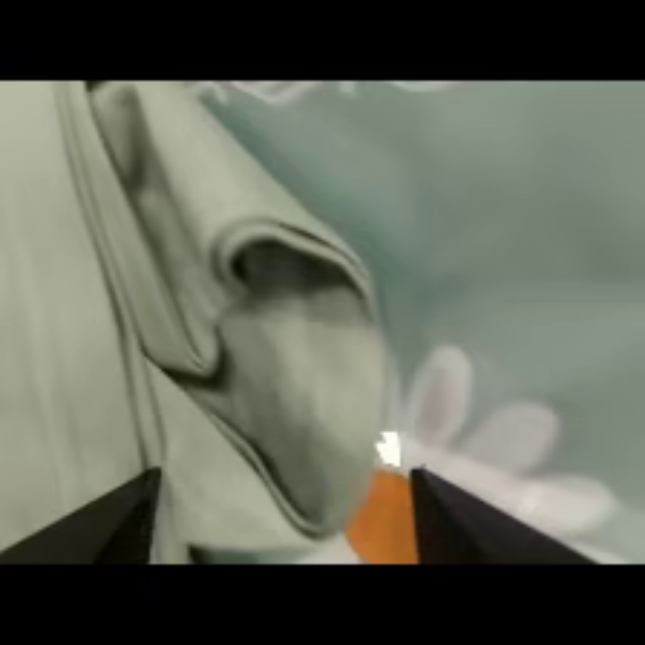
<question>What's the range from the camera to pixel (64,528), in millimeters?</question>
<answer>147 millimeters.</answer>
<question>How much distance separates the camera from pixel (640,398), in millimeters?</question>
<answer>137 millimeters.</answer>
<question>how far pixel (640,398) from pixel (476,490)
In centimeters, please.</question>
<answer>4.9 centimeters.</answer>
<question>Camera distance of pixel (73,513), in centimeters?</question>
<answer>15.6 centimeters.</answer>
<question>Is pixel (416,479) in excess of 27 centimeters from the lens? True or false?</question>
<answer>False.</answer>
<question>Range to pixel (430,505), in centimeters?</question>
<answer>17.6 centimeters.</answer>
